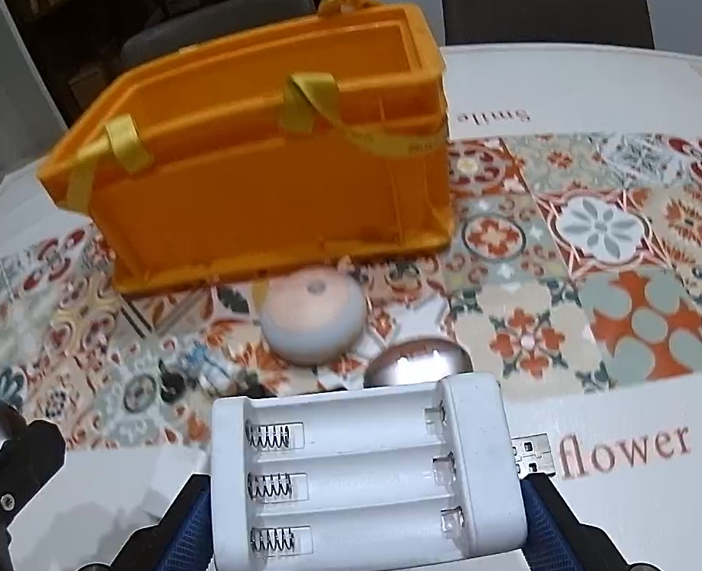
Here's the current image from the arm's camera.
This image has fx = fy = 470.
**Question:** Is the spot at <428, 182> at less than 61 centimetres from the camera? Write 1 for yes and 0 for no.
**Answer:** 1

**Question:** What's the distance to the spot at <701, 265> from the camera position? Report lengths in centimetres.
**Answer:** 30.7

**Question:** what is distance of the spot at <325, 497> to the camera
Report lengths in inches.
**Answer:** 4.1

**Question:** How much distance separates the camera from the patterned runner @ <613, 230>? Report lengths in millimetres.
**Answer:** 346

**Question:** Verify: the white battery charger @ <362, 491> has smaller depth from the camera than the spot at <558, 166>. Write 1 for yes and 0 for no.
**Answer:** 1

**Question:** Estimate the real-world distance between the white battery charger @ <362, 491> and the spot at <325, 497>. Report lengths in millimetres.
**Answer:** 9

